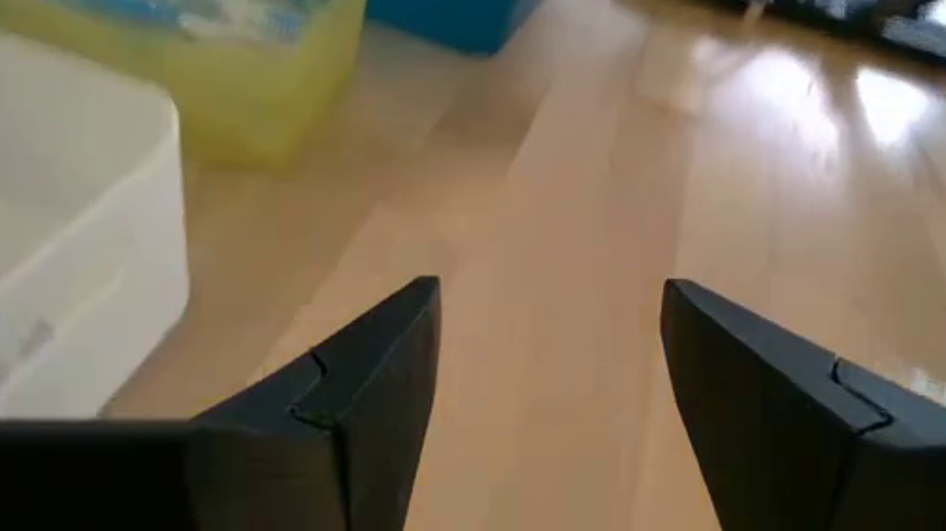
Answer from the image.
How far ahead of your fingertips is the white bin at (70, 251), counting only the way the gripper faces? ~1.7in
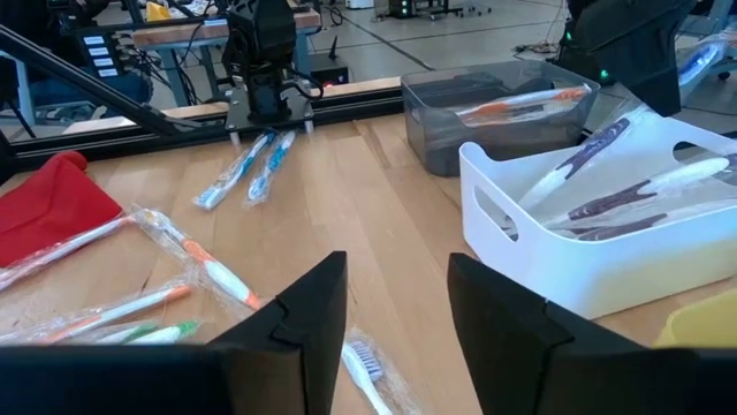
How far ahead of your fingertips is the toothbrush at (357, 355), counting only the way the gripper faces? ~3.6in
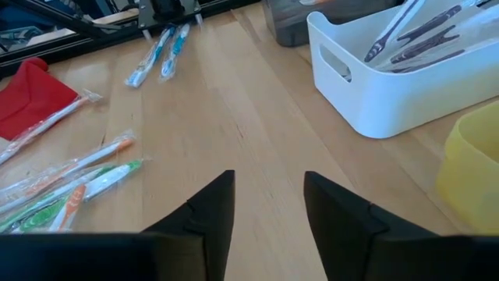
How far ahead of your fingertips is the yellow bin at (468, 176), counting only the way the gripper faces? ~1.9in
